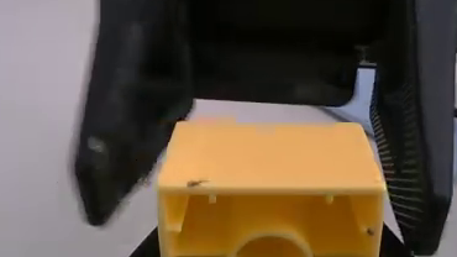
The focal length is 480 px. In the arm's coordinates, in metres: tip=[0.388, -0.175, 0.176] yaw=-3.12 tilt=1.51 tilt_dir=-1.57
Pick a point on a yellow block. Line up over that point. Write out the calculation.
Yellow block: pixel (271, 157)
Where the gripper would land: (268, 242)
Gap right in the picture ≈ -0.009 m
Gap up in the picture ≈ -0.008 m (measured in the arm's xy plane; from this camera angle, the point appears above the landing spot)
Picture right, in the arm's axes = (cos(yaw), sin(yaw)) = (cos(-3.12), sin(-3.12)) = (-1.000, -0.022)
Picture up, in the arm's axes = (-sin(yaw), cos(yaw)) = (0.022, -1.000)
Move = gap right × picture right + gap up × picture up = -0.009 × (-1.000, -0.022) + (-0.008) × (0.022, -1.000) = (0.009, 0.008) m
New position = tip + move = (0.388, -0.175) + (0.009, 0.008) = (0.397, -0.167) m
Distance to move = √(0.009² + 0.008²) = 0.012 m
Lined up to begin with (within 0.02 m)? 0.012 < 0.02, so yes
